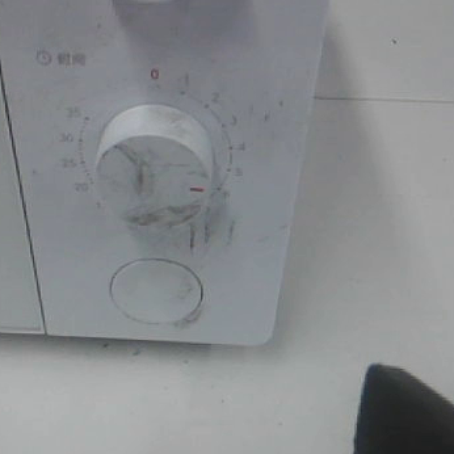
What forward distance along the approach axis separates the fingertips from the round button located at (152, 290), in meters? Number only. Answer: 0.128
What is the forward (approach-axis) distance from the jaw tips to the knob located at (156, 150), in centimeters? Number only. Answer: 8.7
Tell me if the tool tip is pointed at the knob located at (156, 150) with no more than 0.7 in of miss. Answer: No
